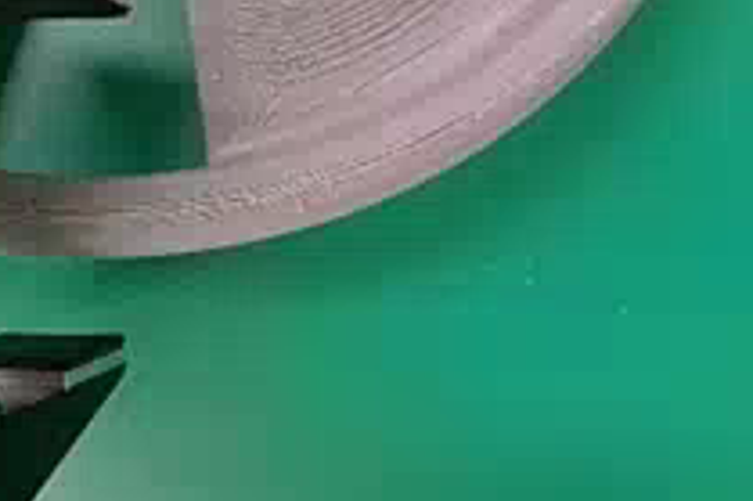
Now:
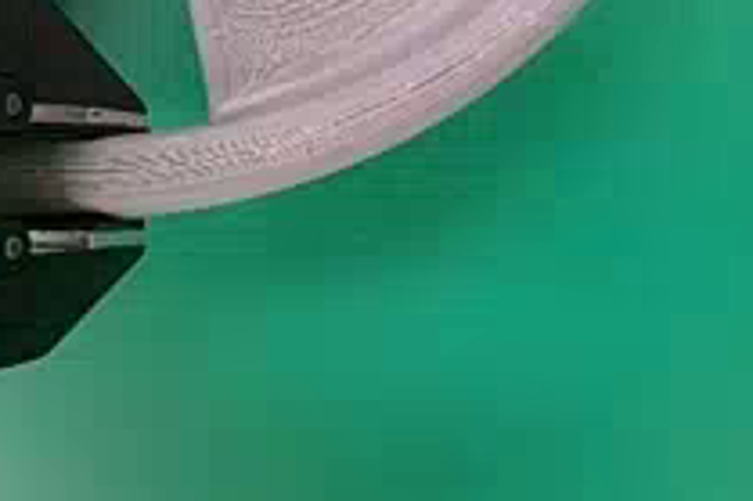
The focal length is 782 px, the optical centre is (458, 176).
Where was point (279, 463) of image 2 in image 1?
out of view
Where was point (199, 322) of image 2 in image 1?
[354, 364]
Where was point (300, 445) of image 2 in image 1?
out of view
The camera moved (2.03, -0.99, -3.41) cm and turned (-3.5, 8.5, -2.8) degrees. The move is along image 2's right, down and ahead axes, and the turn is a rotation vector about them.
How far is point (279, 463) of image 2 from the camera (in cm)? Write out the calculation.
Match in image 1: out of view, so can't triangulate
Depth by eye ≈ 28.4 cm
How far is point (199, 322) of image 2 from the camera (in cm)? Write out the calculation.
Match in image 1: (354, 364)
Lens distortion: small
With the camera's turn undone = (354, 364) rotated by (3.5, -8.5, 2.8) degrees = (227, 311)
Shift in x = 227 − 199 = 28 px
Pixels from centre = 227 − 458 = -231 px
Depth = (focal length × move right − pixels from centre × move ahead) ÷ shift = (782 × 2.03 − (-231) × (-3.41)) ÷ 28 = (1587.46 − 787.71) ÷ 28 = 799.75 ÷ 28 = 28.6 cm
